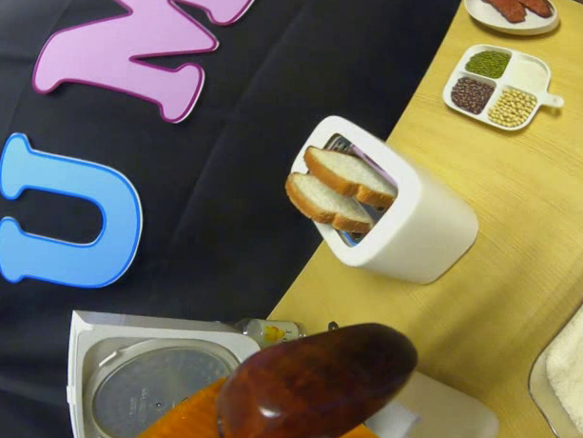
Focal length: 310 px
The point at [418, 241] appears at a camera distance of twenty-eight centimetres.
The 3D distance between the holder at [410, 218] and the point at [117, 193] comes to forty-five centimetres.
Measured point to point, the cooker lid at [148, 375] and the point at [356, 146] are thirty-eight centimetres apart.
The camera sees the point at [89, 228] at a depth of forty-six centimetres.
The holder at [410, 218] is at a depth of twenty-six centimetres.
